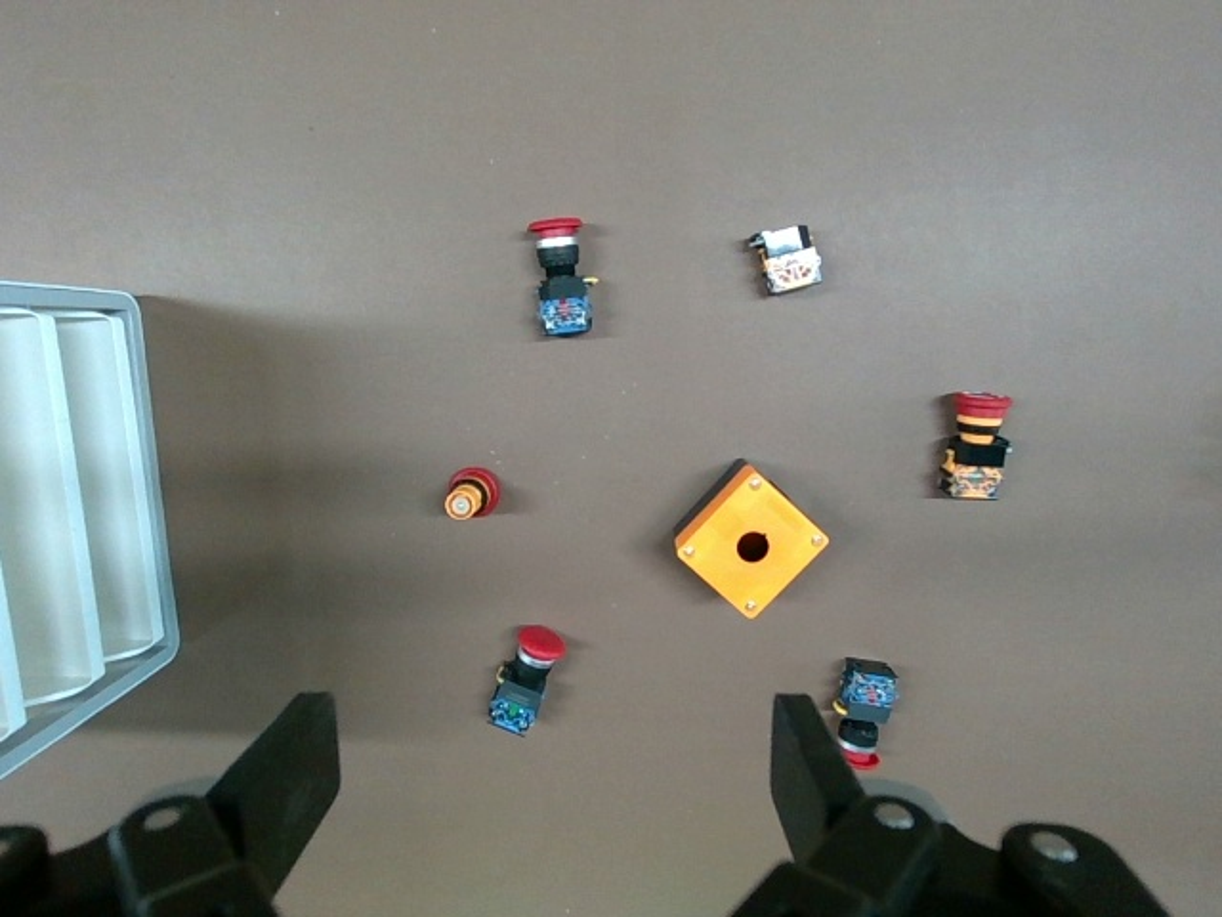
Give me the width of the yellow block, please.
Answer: Approximately 7.9 cm.
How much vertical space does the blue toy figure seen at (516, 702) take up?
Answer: Approximately 3.1 cm.
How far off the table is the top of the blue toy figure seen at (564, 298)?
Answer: Approximately 3.1 cm.
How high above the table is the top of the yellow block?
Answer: Approximately 6.4 cm.
